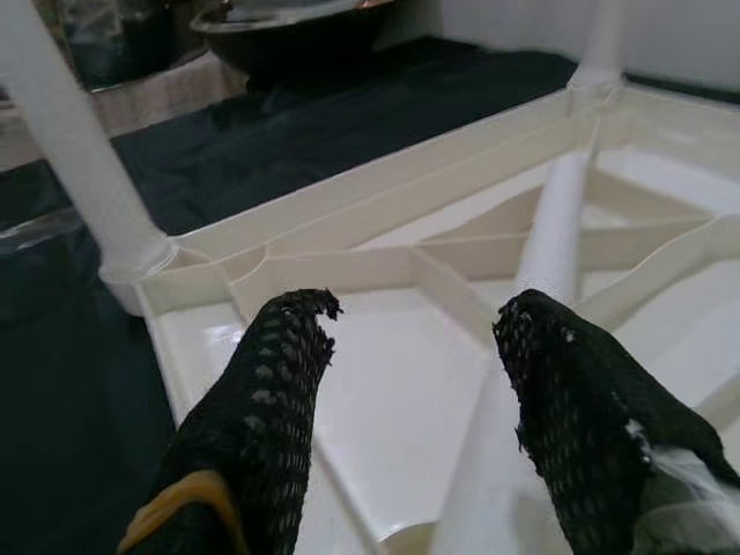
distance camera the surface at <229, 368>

Around 7.2 centimeters

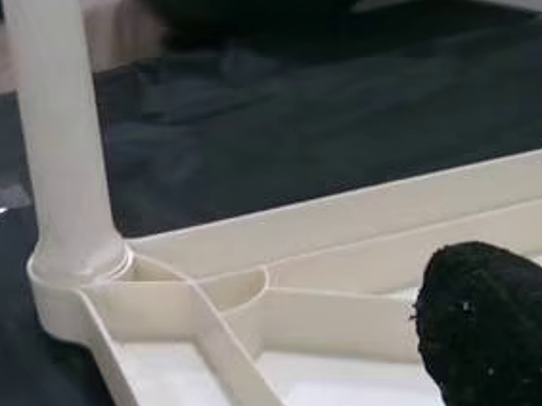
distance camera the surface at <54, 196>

Around 33.8 centimeters

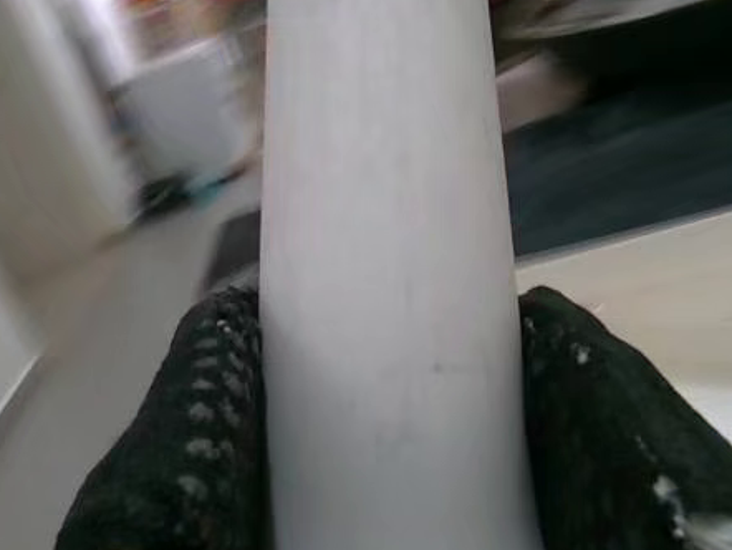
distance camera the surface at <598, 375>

Around 7.0 centimeters

